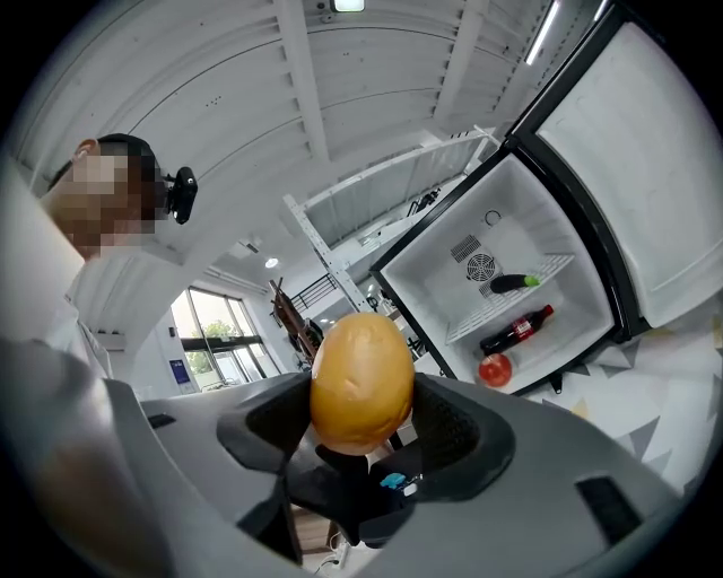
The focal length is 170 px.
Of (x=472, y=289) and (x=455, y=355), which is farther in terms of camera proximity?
(x=472, y=289)

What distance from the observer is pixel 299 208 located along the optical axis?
84.0 cm

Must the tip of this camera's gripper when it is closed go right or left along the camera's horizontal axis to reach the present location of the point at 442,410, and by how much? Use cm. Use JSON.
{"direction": "right", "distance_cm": 3.9}

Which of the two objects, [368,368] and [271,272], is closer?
[368,368]

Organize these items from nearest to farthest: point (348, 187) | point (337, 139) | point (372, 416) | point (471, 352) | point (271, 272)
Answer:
1. point (372, 416)
2. point (471, 352)
3. point (348, 187)
4. point (337, 139)
5. point (271, 272)

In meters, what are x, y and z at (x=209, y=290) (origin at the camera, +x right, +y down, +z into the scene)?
(-4.652, 0.006, 4.181)

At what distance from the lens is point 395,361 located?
0.080 metres

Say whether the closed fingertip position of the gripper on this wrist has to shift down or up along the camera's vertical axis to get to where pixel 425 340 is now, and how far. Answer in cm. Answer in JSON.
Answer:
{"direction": "down", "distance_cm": 6.0}

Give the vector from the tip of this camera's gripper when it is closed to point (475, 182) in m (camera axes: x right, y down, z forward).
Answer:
(0.220, -0.258, 0.152)

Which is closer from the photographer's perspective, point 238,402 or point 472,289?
point 238,402

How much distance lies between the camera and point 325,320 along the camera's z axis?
5915 millimetres

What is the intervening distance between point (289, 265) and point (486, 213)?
659.5 centimetres

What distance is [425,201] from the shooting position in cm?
511.5

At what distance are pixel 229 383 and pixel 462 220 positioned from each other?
16.082 feet

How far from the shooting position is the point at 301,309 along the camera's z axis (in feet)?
20.514

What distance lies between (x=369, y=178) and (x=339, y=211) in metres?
0.287

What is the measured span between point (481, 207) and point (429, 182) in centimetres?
133.2

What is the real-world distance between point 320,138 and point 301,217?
3.447ft

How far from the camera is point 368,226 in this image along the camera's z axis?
1.499m

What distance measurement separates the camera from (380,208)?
1.351 m

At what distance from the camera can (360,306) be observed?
74.1 centimetres

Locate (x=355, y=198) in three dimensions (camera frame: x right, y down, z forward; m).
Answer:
(-0.049, -0.600, 1.031)

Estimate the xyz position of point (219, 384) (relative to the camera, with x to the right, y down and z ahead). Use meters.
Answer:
(-3.101, 2.040, 2.789)

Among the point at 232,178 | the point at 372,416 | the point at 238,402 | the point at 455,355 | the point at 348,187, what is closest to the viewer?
the point at 238,402

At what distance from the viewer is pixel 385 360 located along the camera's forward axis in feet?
0.258

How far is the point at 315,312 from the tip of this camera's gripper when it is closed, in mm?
6277

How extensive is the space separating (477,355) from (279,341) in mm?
6583
